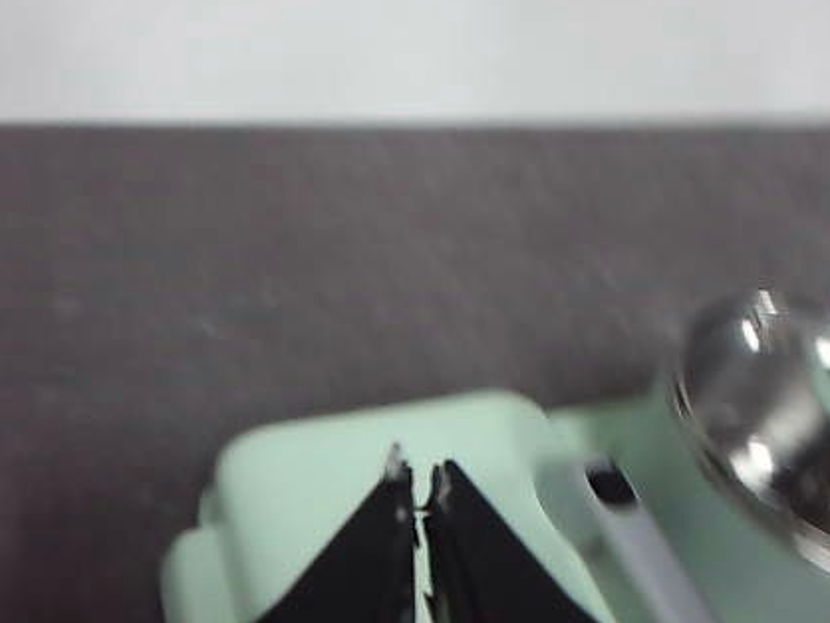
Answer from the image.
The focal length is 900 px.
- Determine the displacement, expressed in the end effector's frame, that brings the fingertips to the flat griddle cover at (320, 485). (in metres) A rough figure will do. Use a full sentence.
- The fingertips will meet the flat griddle cover at (320, 485) after a gripper-frame move of 0.04 metres to the left, 0.14 metres down and 0.22 metres forward.
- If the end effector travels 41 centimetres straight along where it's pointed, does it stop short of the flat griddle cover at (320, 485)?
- No
